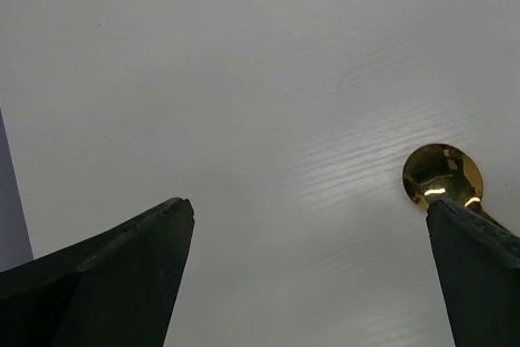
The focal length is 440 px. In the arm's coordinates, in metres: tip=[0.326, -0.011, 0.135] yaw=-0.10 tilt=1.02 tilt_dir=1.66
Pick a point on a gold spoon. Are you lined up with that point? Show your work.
Gold spoon: at (443, 176)
Going straight down, the gripper lands at: (374, 200)
Offset right in the picture ≈ 0.041 m
Offset up in the picture ≈ 0.013 m
Picture right, in the arm's axes = (cos(yaw), sin(yaw)) = (cos(-0.10), sin(-0.10)) = (0.995, -0.100)
Picture up, in the arm's axes = (-sin(yaw), cos(yaw)) = (0.100, 0.995)
Move = offset right × picture right + offset up × picture up = 0.041 × (0.995, -0.100) + 0.013 × (0.100, 0.995) = (0.042, 0.009) m
Target = tip + move = (0.326, -0.011) + (0.042, 0.009) = (0.368, -0.002) m
Distance to move = √(0.042² + 0.009²) = 0.043 m
Lined up (within 0.02 m)? 0.043 ≥ 0.02, so no
